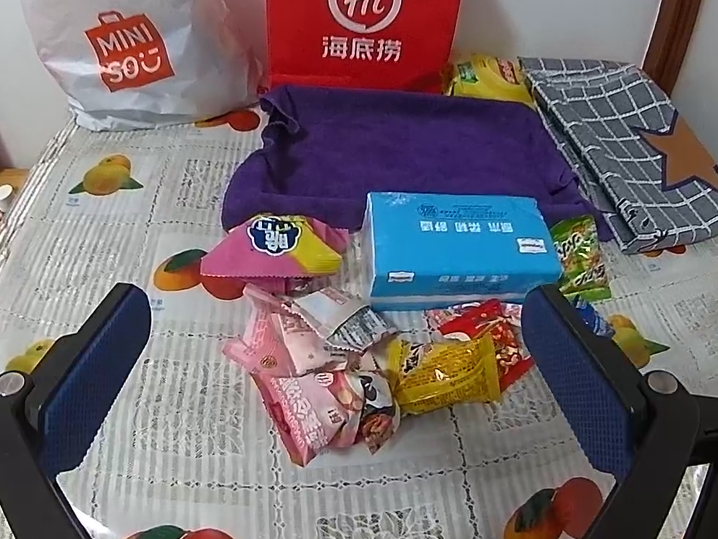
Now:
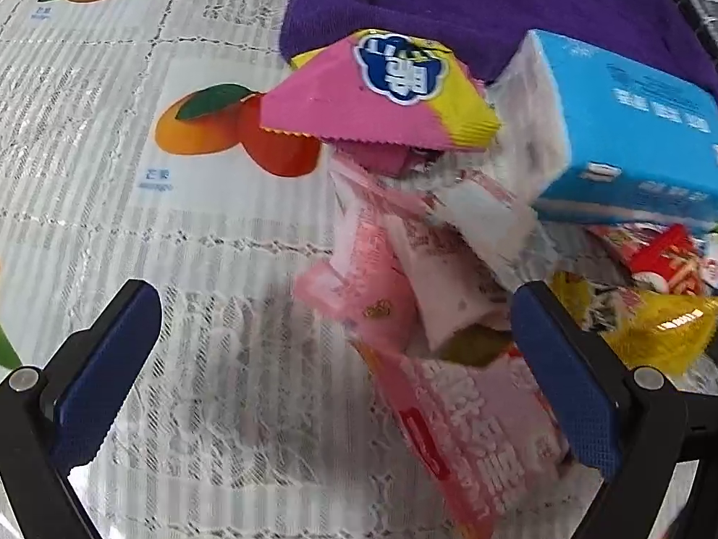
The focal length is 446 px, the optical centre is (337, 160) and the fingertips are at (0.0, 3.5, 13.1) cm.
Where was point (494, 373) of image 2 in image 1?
[306, 379]
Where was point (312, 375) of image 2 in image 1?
[239, 399]
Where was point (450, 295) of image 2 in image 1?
[303, 352]
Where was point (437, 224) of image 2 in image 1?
[296, 316]
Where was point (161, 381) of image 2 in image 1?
[160, 403]
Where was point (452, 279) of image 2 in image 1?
[305, 343]
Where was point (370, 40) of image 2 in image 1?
[259, 222]
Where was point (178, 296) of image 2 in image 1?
[169, 363]
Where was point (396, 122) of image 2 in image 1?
[272, 265]
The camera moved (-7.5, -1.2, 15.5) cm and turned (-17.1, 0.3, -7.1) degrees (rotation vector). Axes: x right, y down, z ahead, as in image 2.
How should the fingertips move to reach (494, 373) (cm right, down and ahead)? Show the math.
In image 1: (306, 379)
Lens distortion: too large to triangulate
Depth by eye ~ 11.4 cm
Right of the camera ~ 4.6 cm
Down from the camera ~ 6.2 cm
Offset = (right, down, depth) - fingertips = (4.6, 6.2, 11.4) - (0.0, 3.5, 13.1) = (4.6, 2.7, -1.7) cm
If I closed now, would that point be between the fingertips? no
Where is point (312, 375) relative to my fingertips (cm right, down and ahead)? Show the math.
In image 1: (239, 399)
Lens distortion: too large to triangulate
Depth by eye ~ 15.5 cm
Right of the camera ~ -0.9 cm
Down from the camera ~ 8.1 cm
Offset = (right, down, depth) - fingertips = (-0.9, 8.1, 15.5) - (0.0, 3.5, 13.1) = (-0.9, 4.6, 2.4) cm
If I closed now, would that point be between the fingertips? no
